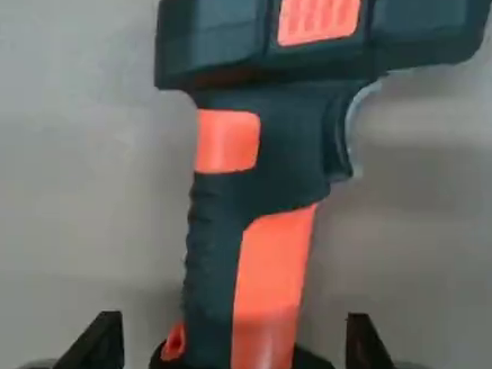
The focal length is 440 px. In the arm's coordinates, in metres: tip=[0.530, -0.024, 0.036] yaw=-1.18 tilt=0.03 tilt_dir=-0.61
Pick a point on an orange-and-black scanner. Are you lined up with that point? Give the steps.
Orange-and-black scanner: at (292, 144)
Going straight down, the gripper lands at: (236, 324)
Gap right in the picture: about 0.018 m
Gap up in the picture: about 0.065 m
Picture right, in the arm's axes = (cos(yaw), sin(yaw)) = (cos(-1.18), sin(-1.18)) = (0.381, -0.925)
Picture up, in the arm's axes = (-sin(yaw), cos(yaw)) = (0.925, 0.381)
Move = gap right * picture right + gap up * picture up = 0.018 * (0.381, -0.925) + 0.065 * (0.925, 0.381) = (0.067, 0.008) m
Goal = tip + move = (0.530, -0.024) + (0.067, 0.008) = (0.597, -0.016) m
Length of the move = sqrt(0.067^2 + 0.008^2) = 0.067 m
Lined up (within 0.02 m)? 0.067 >= 0.02, so no
